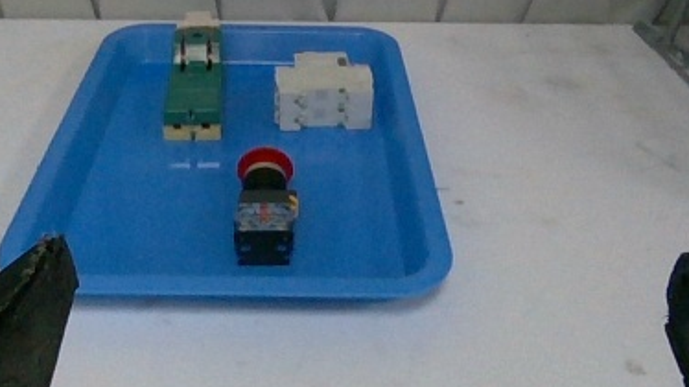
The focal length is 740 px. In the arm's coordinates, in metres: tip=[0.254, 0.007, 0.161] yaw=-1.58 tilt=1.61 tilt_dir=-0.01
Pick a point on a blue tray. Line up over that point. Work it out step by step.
Blue tray: at (142, 205)
Spot straight below the gripper: below the image
Error right in the image ~ -0.108 m
Error up in the image ~ 0.339 m
Image right, in the arm's axes = (cos(yaw), sin(yaw)) = (cos(-1.58), sin(-1.58)) = (-0.009, -1.000)
Image up, in the arm's axes = (-sin(yaw), cos(yaw)) = (1.000, -0.009)
Move = error right * image right + error up * image up = -0.108 * (-0.009, -1.000) + 0.339 * (1.000, -0.009) = (0.340, 0.105) m
Target = tip + move = (0.254, 0.007) + (0.340, 0.105) = (0.594, 0.112) m
Distance to move = sqrt(0.340**2 + 0.105**2) = 0.356 m
Lined up to begin with (within 0.02 m)? 0.356 >= 0.02, so no
